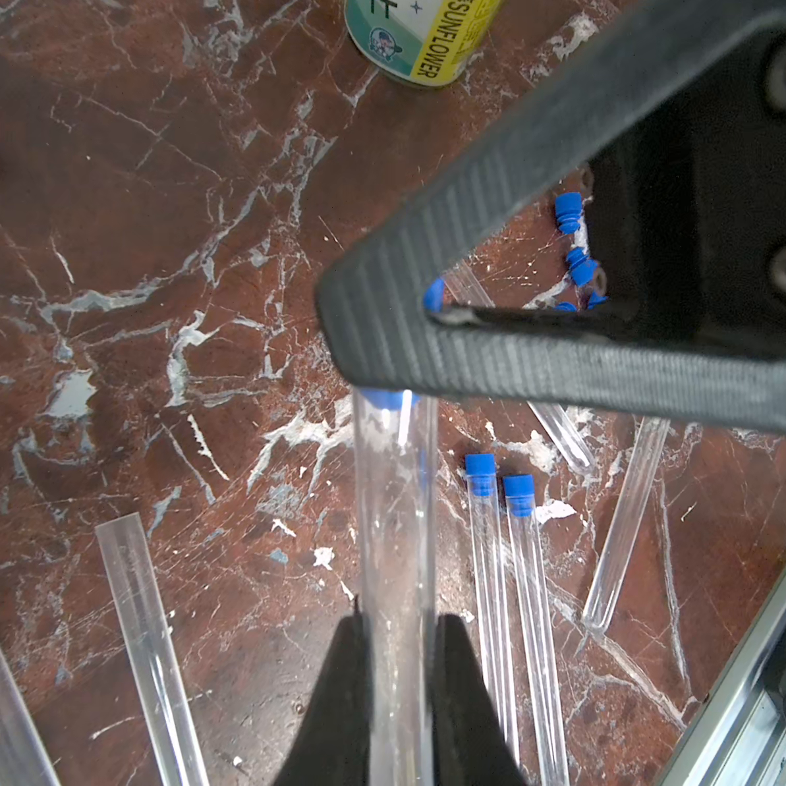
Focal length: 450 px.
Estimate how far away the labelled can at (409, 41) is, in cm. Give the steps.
True size: about 7.0 cm
Edges: (353, 41), (480, 41)
Size in the image = 480 - 353 = 127 px
Distance = focal length * true size / size in the image = 450 * 7.0 / 127 = 24.8 cm
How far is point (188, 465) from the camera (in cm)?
19.5
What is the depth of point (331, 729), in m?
0.065
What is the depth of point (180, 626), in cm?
18.5
